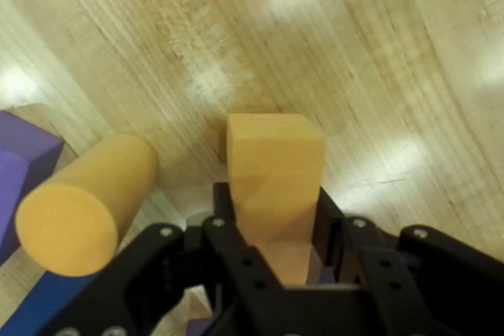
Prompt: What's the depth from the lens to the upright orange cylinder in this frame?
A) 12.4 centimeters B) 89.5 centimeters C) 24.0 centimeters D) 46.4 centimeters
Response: A

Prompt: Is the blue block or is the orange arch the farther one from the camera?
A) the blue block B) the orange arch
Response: A

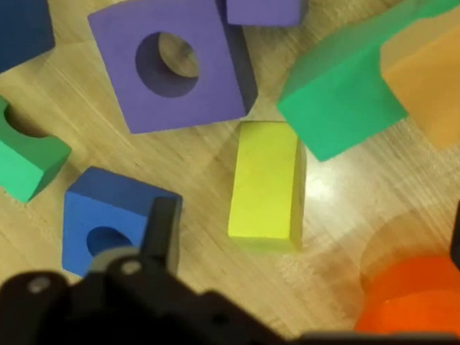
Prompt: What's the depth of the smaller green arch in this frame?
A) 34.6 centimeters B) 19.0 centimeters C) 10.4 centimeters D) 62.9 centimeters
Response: A

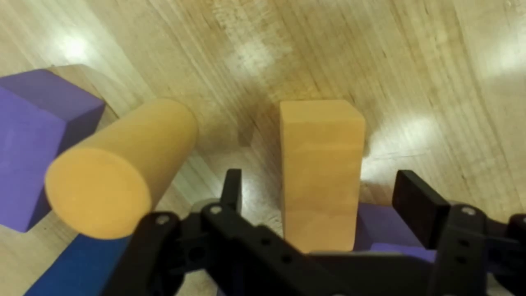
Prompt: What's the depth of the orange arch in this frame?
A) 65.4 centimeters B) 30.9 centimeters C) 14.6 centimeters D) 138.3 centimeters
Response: C

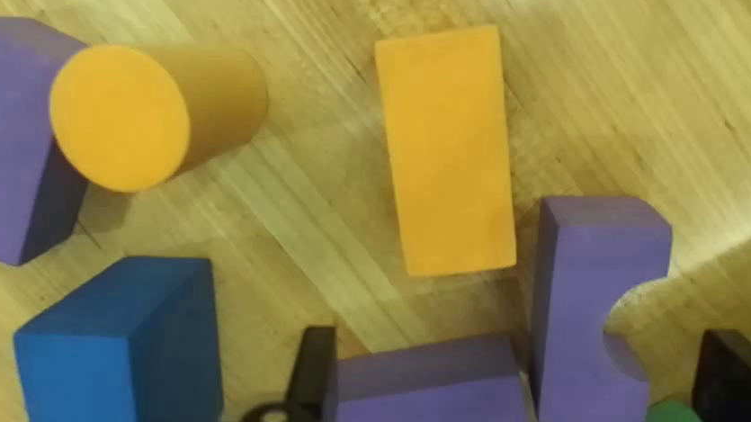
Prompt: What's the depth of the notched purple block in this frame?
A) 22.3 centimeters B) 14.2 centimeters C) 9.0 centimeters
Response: A

